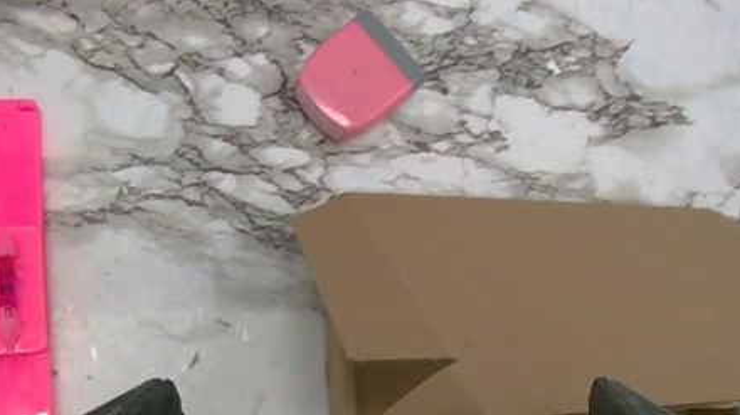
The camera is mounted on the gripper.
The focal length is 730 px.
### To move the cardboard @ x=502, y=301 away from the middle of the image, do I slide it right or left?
right

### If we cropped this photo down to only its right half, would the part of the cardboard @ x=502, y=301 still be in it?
yes

